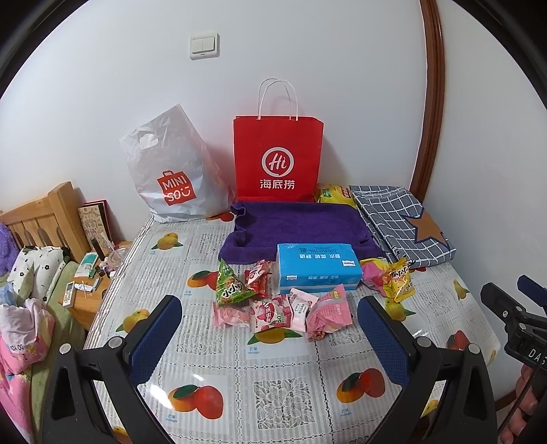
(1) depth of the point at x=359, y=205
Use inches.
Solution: 23.2 inches
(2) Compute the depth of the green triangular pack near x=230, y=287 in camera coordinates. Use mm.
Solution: 338 millimetres
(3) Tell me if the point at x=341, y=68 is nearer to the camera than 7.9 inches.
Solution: No
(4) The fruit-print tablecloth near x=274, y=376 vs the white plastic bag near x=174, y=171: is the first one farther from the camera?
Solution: No
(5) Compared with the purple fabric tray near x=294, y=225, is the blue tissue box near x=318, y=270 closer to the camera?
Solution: Yes
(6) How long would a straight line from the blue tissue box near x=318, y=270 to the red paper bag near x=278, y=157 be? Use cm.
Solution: 31.9 centimetres
